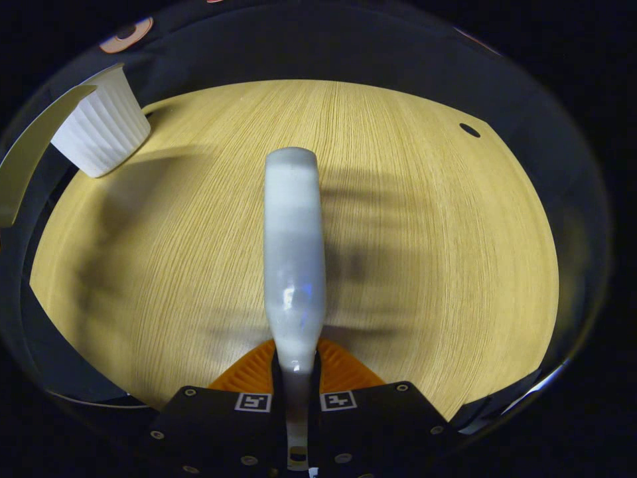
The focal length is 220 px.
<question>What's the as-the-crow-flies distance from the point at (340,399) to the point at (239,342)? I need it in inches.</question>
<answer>4.6 inches or so.</answer>
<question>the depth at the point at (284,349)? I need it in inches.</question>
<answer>It's roughly 4.0 inches from the lens.</answer>
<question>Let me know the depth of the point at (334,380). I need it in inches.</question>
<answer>Depth: 3.5 inches.</answer>
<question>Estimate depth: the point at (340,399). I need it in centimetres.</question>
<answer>About 6.8 centimetres from the camera.</answer>
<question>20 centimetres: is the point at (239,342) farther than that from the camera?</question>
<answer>no</answer>
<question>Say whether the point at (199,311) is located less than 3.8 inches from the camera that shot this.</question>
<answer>no</answer>
